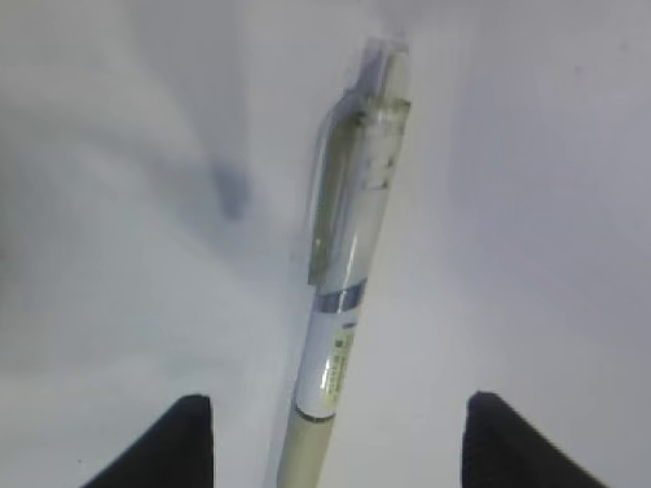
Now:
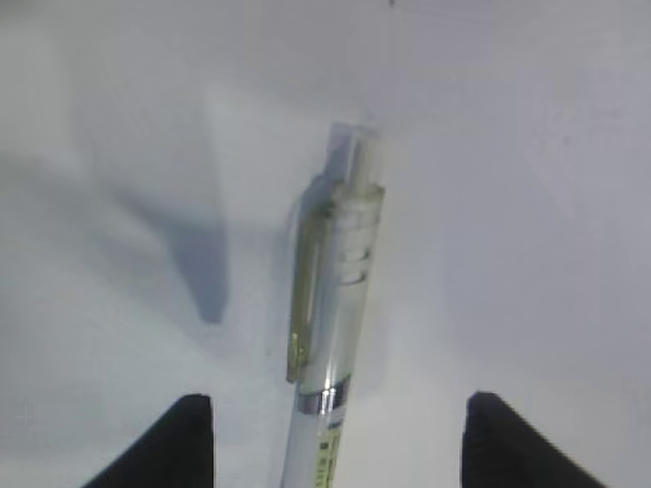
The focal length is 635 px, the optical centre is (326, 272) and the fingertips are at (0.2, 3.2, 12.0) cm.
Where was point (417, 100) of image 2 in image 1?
[446, 19]
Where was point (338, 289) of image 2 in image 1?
[362, 193]
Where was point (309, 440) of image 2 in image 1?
[326, 337]
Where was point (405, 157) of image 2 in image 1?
[431, 74]
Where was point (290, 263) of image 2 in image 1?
[318, 176]
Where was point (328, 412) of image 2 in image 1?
[344, 312]
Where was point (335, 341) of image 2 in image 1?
[356, 243]
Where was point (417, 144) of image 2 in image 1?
[443, 62]
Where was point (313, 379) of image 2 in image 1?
[333, 280]
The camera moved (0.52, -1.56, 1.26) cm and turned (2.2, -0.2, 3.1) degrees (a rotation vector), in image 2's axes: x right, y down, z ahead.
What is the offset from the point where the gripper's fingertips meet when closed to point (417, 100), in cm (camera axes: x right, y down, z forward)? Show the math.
Same point in image 1: (446, 19)
Lens distortion: small
Without the rotation = (446, 19) rotated by (-2.2, 0.2, -3.1) degrees = (434, 41)
Shift in y = 41 - 100 = -59 px
Pixels from centre = 41 - 272 = -231 px
Depth = (focal length * move down - pixels from centre * move ahead) / shift = (635 * (-1.56) - (-231) * 1.26) / (-59) = (-990.6 - (-291.06)) / (-59) = -699.54 / (-59) = 11.9 cm
Right of the camera = (x - centre x) * depth / focal length = (417 - 326) * 11.9 / 635 = 1.7 cm
Down from the camera = (y - centre y) * depth / focal length = (100 - 272) * 11.9 / 635 = -3.2 cm
From the fingertips = (right, down, depth) - fingertips = (1.7, -3.2, 11.9) - (0.2, 3.2, 12.0) = (1.5, -6.4, -0.1) cm
Between the fingers? no
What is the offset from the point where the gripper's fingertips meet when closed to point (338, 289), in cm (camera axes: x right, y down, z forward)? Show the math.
Same point in image 1: (362, 193)
Lens distortion: small
Without the rotation = (362, 193) rotated by (-2.2, 0.2, -3.1) degrees = (360, 216)
Shift in y = 216 - 289 = -73 px
Pixels from centre = 216 - 272 = -56 px
Depth = (focal length * move down - pixels from centre * move ahead) / shift = (635 * (-1.56) - (-56) * 1.26) / (-73) = (-990.6 - (-70.56)) / (-73) = -920.04 / (-73) = 12.6 cm
Right of the camera = (x - centre x) * depth / focal length = (338 - 326) * 12.6 / 635 = 0.2 cm
Down from the camera = (y - centre y) * depth / focal length = (289 - 272) * 12.6 / 635 = 0.3 cm
From the fingertips = (right, down, depth) - fingertips = (0.2, 0.3, 12.6) - (0.2, 3.2, 12.0) = (0.0, -2.9, 0.6) cm
Between the fingers? no
